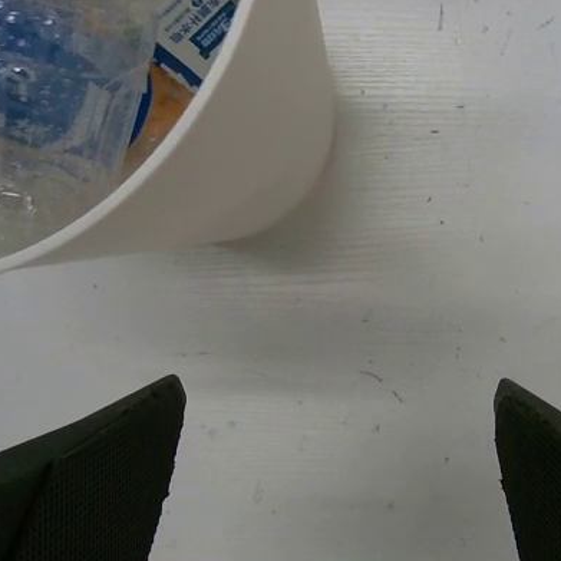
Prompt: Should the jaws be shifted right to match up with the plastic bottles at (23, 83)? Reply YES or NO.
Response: NO

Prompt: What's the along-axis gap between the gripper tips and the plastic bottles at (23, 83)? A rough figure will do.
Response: 12cm

